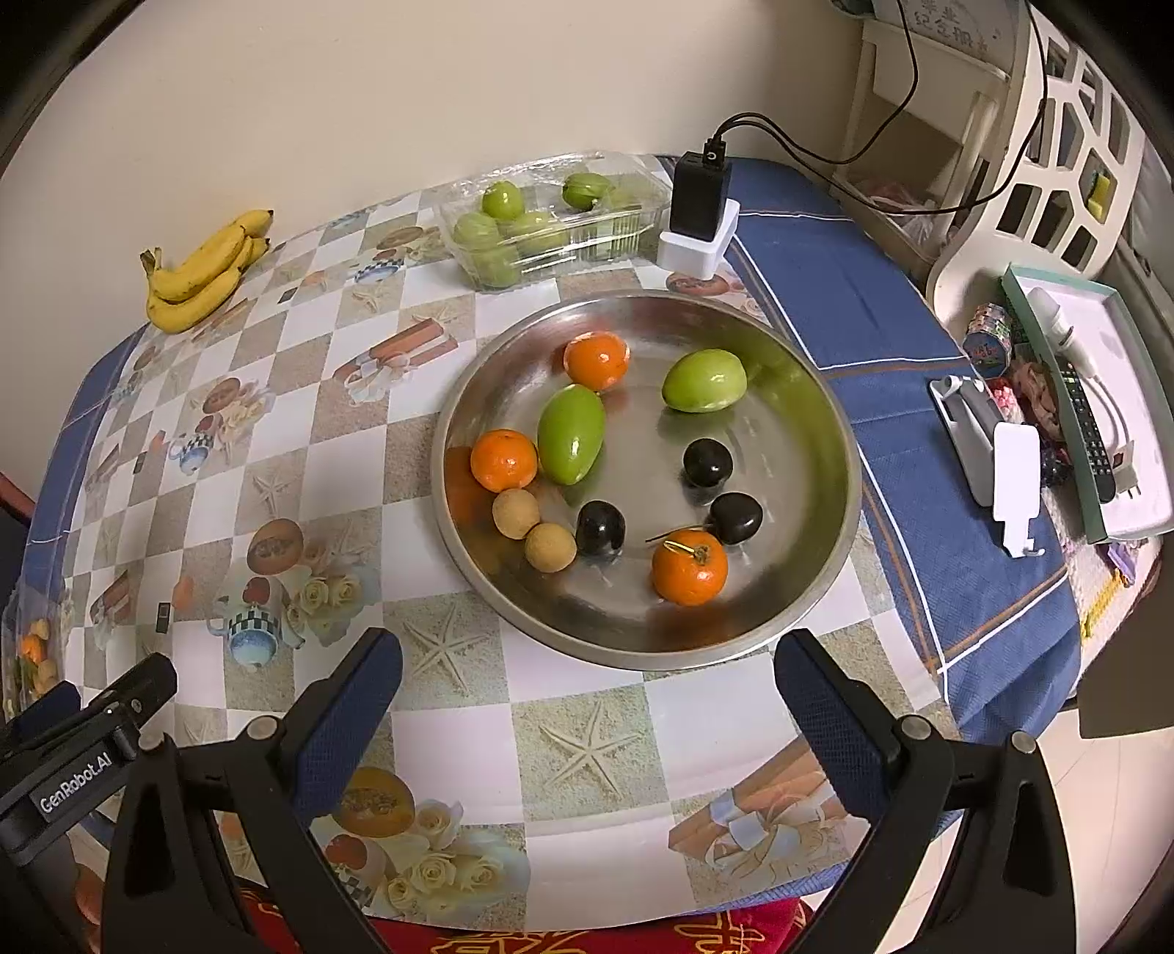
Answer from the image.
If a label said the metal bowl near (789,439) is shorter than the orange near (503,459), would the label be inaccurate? Yes.
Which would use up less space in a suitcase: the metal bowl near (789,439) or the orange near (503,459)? The orange.
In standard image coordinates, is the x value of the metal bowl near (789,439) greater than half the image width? Yes.
